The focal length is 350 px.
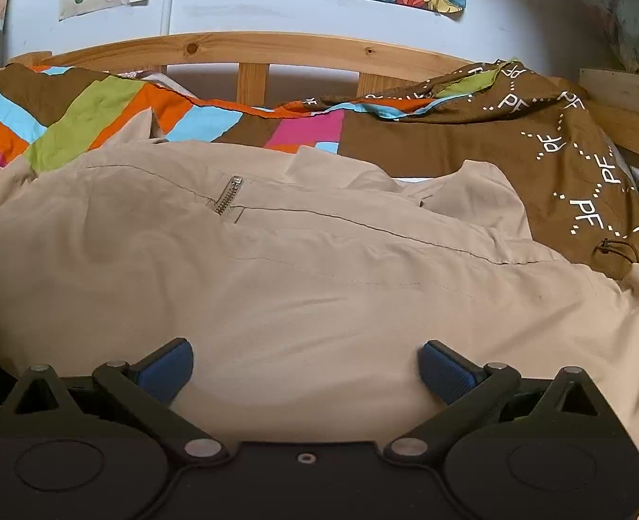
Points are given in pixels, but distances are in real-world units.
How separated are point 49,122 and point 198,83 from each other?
25.9 centimetres

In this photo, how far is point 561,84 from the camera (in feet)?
1.378

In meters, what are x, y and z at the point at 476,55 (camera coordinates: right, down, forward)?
(0.283, -0.363, 0.502)

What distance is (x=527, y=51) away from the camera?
47.9cm

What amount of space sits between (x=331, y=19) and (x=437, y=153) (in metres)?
0.350

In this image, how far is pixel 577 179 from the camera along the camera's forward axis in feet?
0.848

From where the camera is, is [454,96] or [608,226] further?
[454,96]

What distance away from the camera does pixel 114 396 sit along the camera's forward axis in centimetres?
6.8

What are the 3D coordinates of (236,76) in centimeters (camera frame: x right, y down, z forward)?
(-13.4, -30.1, 50.7)

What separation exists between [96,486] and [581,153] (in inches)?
15.93

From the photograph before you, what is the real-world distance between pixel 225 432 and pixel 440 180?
0.234 m

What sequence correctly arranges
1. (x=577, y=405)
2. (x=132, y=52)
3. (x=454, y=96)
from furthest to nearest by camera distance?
(x=132, y=52) → (x=454, y=96) → (x=577, y=405)

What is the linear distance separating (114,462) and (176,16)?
0.716m

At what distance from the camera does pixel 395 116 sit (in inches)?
16.94

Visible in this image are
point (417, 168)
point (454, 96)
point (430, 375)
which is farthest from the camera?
point (454, 96)

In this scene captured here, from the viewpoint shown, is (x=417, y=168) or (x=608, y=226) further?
(x=417, y=168)

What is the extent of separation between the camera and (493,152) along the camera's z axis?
12.65 inches

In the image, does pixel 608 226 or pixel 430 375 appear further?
pixel 608 226

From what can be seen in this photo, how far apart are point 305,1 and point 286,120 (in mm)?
252

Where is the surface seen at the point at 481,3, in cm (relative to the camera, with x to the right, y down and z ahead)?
(29.4, -45.7, 45.1)

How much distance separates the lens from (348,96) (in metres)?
0.512

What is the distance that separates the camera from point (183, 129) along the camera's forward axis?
443 mm

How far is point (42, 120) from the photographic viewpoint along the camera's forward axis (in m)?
0.345
